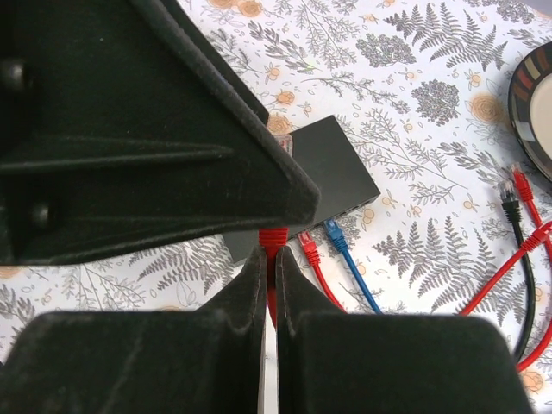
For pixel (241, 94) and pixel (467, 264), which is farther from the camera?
pixel (467, 264)
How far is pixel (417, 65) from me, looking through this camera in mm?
412
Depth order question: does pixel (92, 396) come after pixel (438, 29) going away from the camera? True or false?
False.
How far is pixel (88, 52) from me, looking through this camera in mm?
69
